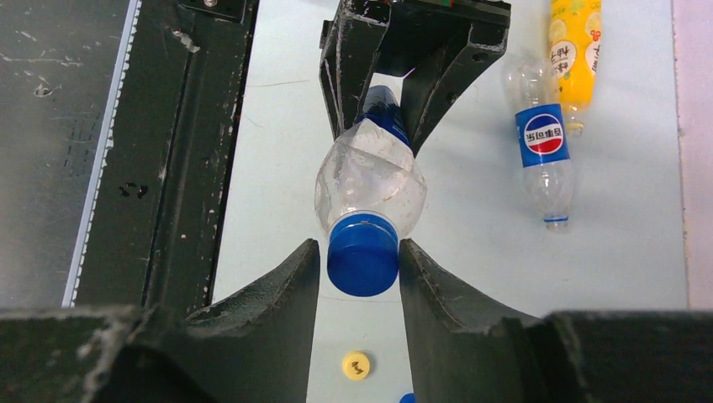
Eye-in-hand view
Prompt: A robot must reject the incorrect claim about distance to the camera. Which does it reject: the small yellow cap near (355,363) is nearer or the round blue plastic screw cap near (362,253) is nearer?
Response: the small yellow cap is nearer

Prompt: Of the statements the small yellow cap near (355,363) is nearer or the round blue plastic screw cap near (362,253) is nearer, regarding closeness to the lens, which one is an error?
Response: the small yellow cap is nearer

